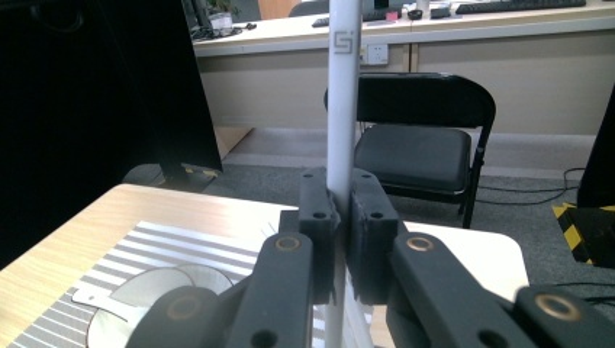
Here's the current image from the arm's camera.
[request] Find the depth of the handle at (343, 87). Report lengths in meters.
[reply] 0.081 meters
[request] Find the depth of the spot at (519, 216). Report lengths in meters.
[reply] 1.299 meters
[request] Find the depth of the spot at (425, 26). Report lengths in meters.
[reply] 1.250 meters
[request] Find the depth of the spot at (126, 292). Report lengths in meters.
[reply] 0.377 meters
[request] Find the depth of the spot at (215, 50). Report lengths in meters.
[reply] 1.665 meters
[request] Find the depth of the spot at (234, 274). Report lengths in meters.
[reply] 0.460 meters
